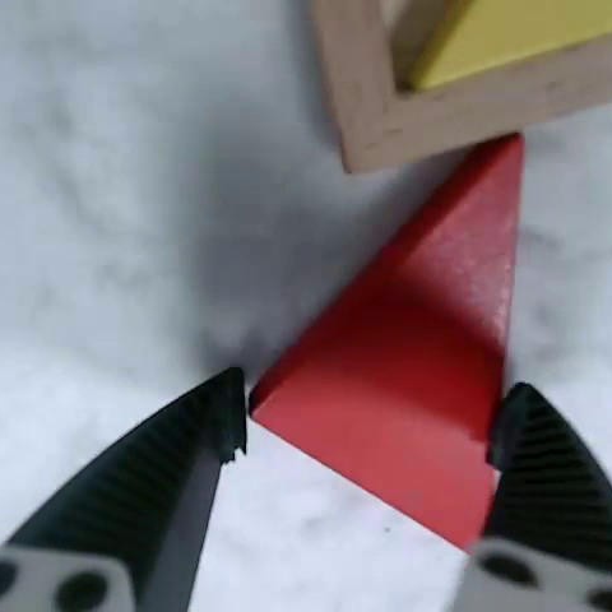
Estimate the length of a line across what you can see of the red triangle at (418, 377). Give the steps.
Actual span: about 7.1 cm
Edge pixels: (355, 481), (518, 215)
Span in the image = sqrt((518 - 355)^2 + (481 - 215)^2) = 312 px
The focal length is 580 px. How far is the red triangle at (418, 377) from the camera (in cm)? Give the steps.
Distance = focal length * actual span / span in the image = 580 * 7.1 / 312 = 13.2 cm
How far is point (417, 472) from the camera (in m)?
0.14
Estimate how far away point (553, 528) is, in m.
0.08
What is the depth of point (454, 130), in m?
0.10
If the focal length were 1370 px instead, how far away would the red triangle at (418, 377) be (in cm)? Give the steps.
Distance = focal length * actual span / span in the image = 1370 * 7.1 / 312 = 31.2 cm
